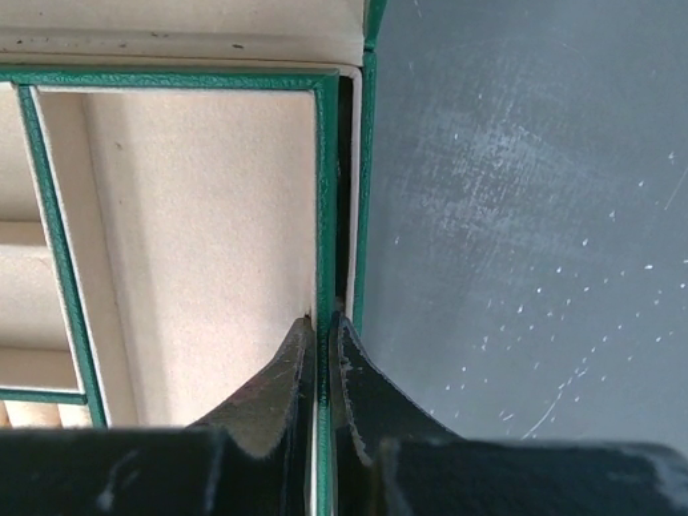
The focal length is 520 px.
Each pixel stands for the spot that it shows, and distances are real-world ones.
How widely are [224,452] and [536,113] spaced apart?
0.192m

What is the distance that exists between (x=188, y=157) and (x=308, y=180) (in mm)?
33

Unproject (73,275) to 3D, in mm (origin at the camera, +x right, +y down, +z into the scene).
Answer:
(-72, 5, 137)

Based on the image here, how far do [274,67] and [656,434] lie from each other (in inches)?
9.97

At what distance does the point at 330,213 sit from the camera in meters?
0.127

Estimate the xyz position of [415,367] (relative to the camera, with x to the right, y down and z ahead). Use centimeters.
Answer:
(3.4, 5.1, 24.5)

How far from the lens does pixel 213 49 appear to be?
13.4cm

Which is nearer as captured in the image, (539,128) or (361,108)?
(361,108)

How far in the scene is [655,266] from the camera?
0.219 m

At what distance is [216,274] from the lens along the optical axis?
0.151 metres

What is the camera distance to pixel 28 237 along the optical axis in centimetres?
14.3

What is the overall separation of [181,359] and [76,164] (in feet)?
0.214

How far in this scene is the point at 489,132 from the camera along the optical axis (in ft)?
0.648

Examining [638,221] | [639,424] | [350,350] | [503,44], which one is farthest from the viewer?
[639,424]

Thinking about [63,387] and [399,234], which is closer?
[63,387]

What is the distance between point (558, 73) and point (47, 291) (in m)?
0.187

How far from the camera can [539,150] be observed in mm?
200

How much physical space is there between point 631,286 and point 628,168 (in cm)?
5.3

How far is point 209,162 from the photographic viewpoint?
0.139 metres

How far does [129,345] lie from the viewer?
0.523 ft

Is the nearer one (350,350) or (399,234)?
(350,350)

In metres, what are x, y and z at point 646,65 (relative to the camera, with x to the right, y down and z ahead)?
(0.108, -0.069, 0.186)

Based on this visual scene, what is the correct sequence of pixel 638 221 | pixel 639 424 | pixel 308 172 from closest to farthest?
pixel 308 172 < pixel 638 221 < pixel 639 424
